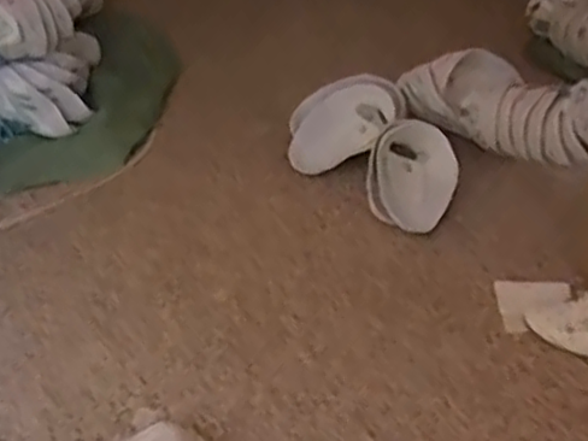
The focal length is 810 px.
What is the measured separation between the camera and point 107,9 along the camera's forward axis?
216.4cm

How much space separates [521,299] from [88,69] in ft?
3.472

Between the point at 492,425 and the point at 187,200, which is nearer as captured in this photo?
the point at 492,425

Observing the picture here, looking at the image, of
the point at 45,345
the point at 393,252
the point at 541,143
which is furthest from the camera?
the point at 541,143

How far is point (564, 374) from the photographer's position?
3.649 feet

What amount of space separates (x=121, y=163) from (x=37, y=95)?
19.7 centimetres

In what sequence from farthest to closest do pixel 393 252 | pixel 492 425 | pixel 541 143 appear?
pixel 541 143 → pixel 393 252 → pixel 492 425

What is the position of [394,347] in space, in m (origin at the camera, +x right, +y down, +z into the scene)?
(0.144, 0.182, 1.150)

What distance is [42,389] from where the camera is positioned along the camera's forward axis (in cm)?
110.1

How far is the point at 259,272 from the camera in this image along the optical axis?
1.281m

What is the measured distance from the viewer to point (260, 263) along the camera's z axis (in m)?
1.298

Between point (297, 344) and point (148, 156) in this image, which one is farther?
point (148, 156)

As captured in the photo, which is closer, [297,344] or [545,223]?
[297,344]

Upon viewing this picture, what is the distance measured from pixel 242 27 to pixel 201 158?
1.553ft

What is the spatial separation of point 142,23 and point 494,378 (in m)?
1.325

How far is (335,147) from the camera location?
153.6cm

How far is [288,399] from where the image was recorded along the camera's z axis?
3.604 feet

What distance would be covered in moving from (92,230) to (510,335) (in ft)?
2.293

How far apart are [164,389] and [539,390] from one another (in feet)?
1.684

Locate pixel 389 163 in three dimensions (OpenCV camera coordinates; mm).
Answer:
(172, -103, 1440)

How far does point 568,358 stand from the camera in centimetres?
113.5

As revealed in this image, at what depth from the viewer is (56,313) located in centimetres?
121.6

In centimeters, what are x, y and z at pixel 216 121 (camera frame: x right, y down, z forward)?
(-16.3, -20.9, 170.1)
